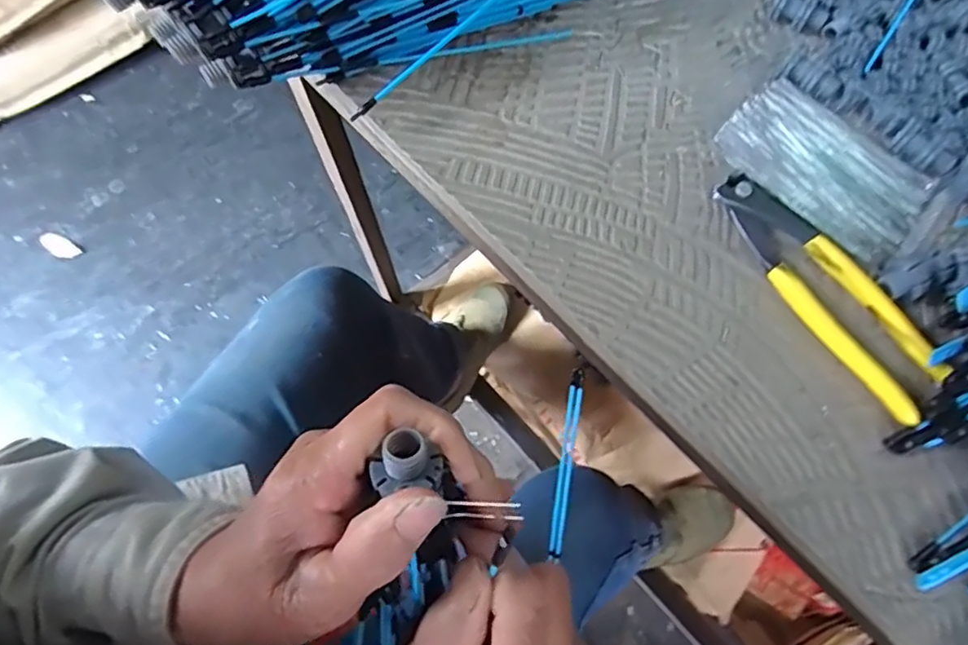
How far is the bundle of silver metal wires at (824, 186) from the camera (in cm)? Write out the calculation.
Opposite edges: (738, 108), (910, 234)
Physical span parallel to the image plane ≈ 13.6 cm
Span in the image = √((910 − 738)² + (234 − 108)²) = 213 px
Focal length ≈ 590 px
Distance from the camera = focal length × physical span ÷ span in the image = 590 × 13.6 ÷ 213 = 37.7 cm
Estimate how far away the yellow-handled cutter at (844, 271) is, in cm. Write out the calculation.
Opposite edges: (713, 195), (923, 416)
Physical span parallel to the image plane ≈ 17.5 cm
Span in the image = √((923 − 713)² + (416 − 195)²) = 305 px
Distance from the camera = focal length × physical span ÷ span in the image = 590 × 17.5 ÷ 305 = 33.9 cm
